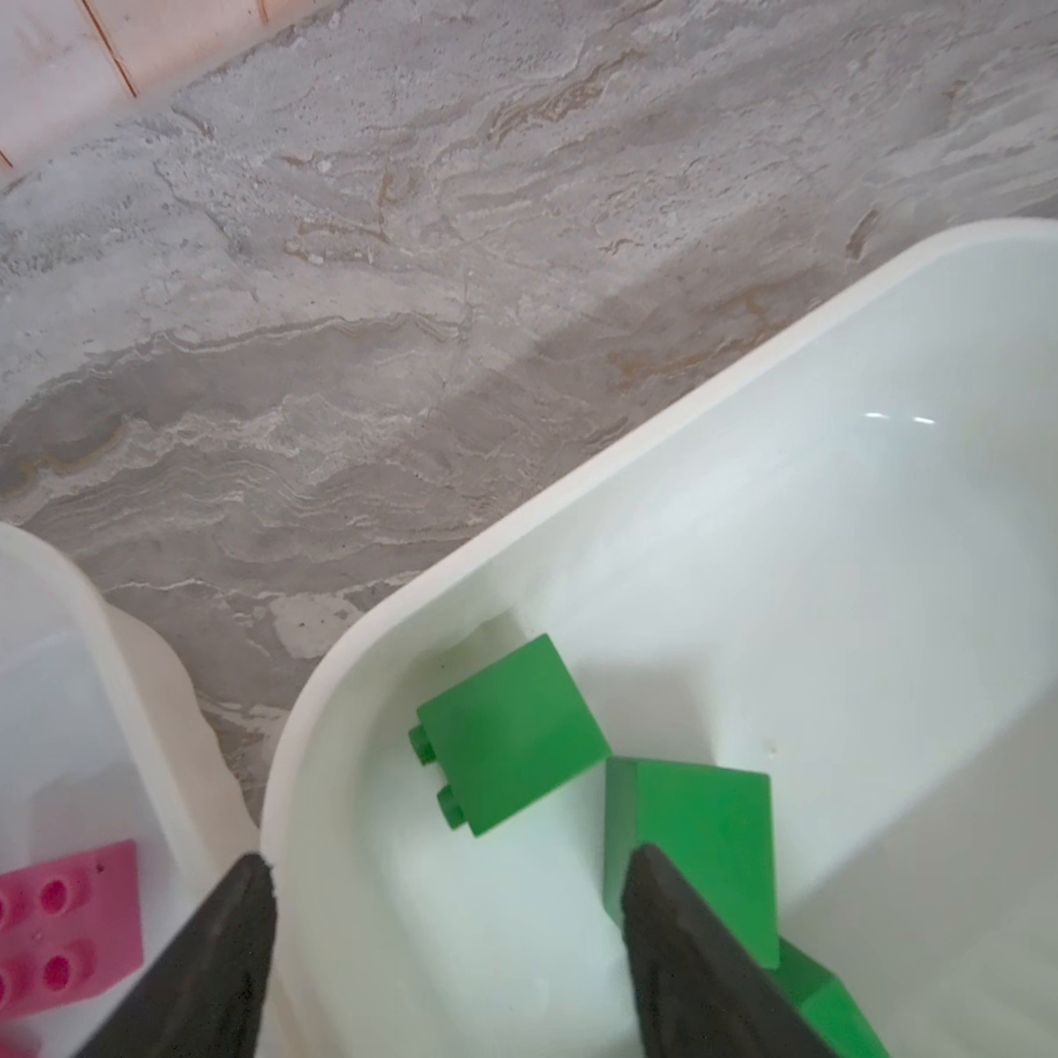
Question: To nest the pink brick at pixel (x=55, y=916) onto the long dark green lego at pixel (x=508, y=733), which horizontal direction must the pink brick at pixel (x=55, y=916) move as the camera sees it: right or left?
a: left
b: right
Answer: b: right

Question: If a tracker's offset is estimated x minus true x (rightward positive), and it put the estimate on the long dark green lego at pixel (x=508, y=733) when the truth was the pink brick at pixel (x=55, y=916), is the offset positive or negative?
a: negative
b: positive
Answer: b: positive

